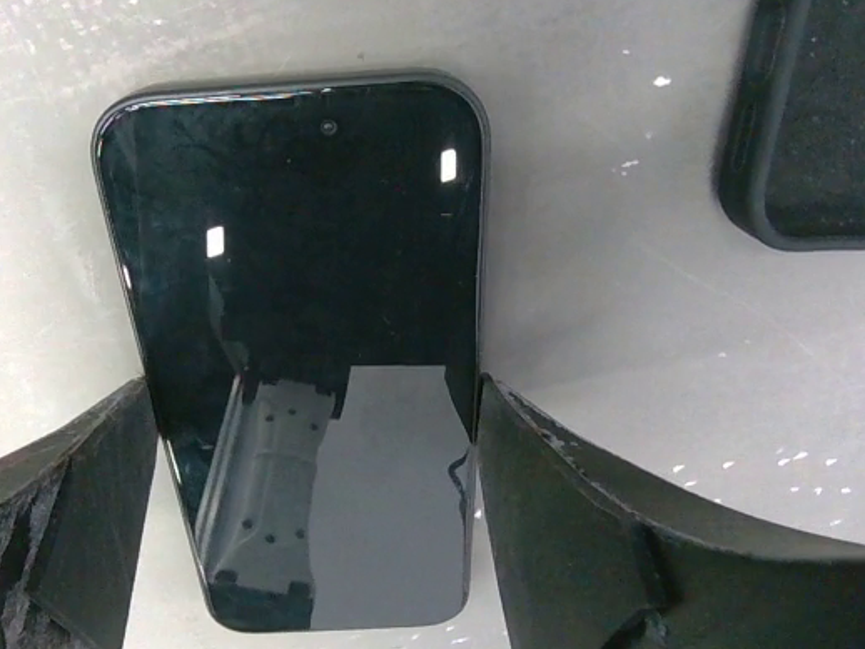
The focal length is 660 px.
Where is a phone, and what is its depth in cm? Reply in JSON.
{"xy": [294, 224], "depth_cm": 12.5}
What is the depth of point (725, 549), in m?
0.059
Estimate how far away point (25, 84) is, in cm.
11.8
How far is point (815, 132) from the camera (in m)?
0.123
